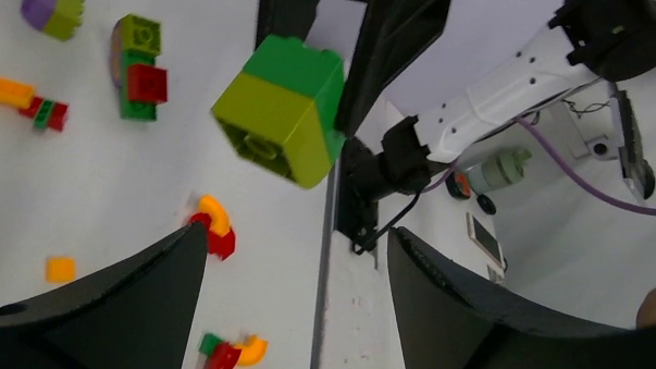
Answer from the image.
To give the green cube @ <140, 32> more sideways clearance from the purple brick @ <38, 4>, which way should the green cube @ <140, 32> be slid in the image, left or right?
Right.
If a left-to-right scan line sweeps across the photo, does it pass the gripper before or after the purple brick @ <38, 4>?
After.
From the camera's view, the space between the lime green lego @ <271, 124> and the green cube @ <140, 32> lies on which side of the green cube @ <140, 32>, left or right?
Right.
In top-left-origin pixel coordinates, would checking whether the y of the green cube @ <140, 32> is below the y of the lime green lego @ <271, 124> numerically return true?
Yes.
